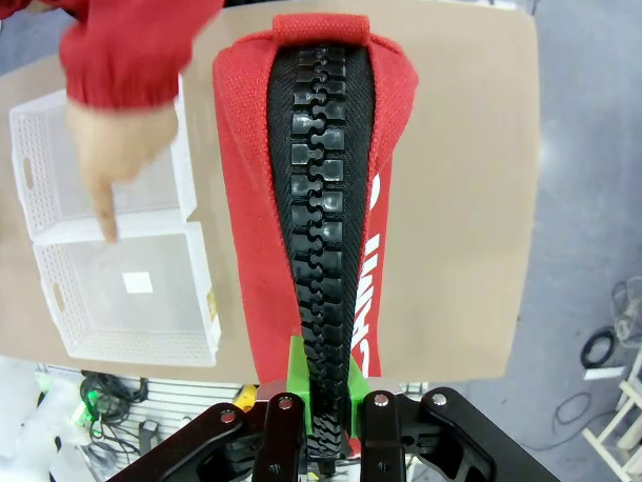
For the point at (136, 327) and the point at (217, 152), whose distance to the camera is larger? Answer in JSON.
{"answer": "point at (136, 327)"}
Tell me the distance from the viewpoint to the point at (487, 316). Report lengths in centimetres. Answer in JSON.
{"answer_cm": 57.0}
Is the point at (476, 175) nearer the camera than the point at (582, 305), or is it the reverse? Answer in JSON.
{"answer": "point at (476, 175)"}
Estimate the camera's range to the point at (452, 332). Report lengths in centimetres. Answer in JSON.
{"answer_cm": 58.0}
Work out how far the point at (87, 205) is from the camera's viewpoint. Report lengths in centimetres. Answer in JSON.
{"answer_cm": 53.1}
